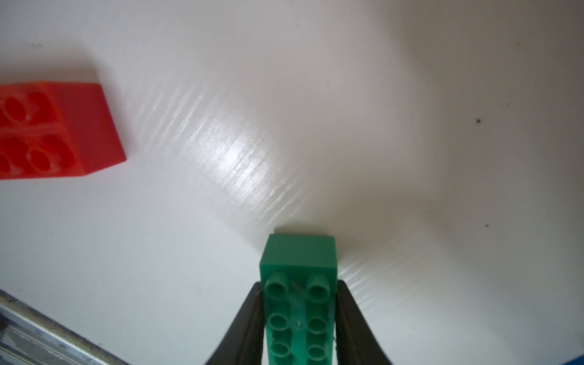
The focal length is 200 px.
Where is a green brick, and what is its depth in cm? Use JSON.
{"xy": [299, 259], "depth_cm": 8.3}
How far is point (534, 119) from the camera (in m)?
0.080
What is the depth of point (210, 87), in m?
0.080
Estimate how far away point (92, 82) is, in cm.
8.1
